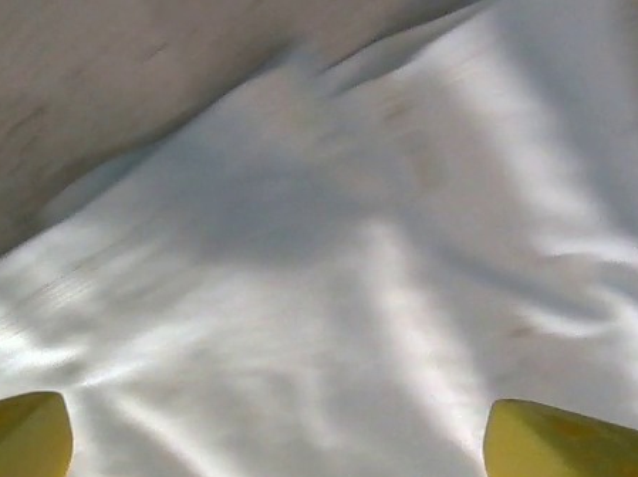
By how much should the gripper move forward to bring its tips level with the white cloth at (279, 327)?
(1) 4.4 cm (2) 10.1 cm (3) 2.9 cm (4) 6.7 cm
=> 2
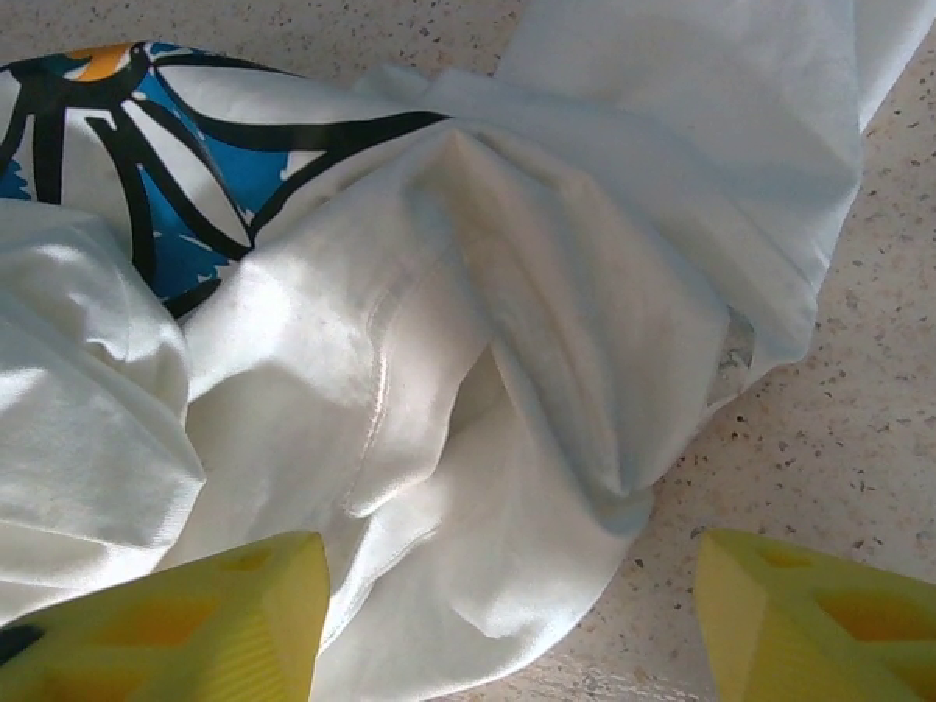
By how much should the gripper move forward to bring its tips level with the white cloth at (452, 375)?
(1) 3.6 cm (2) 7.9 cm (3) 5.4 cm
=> 2
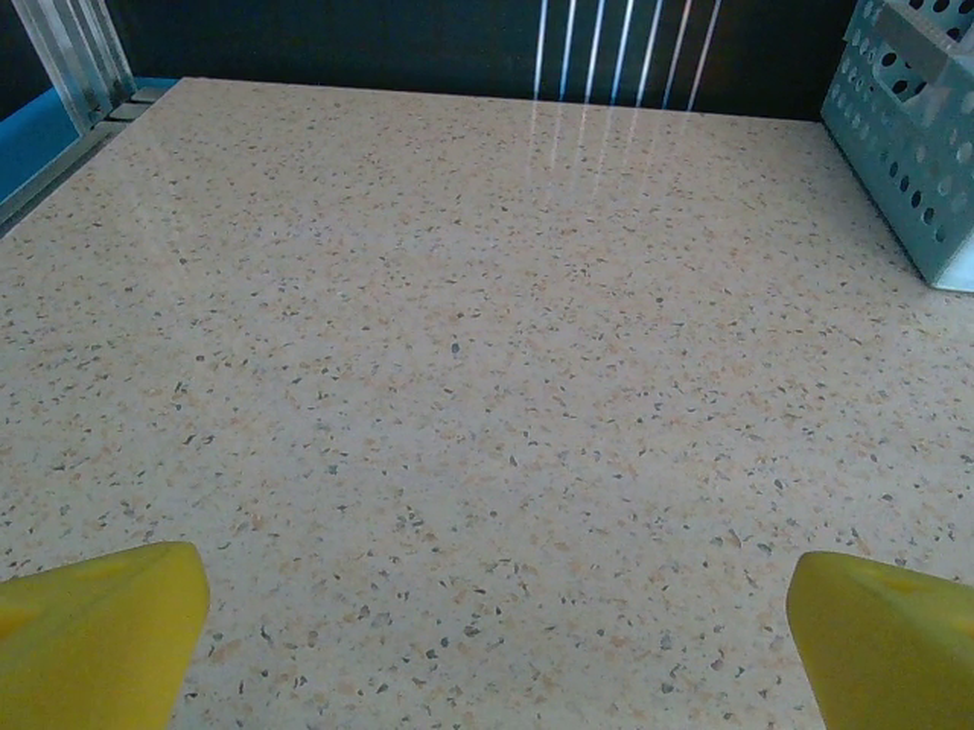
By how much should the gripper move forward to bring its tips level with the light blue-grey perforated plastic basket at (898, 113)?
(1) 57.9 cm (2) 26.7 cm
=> 2
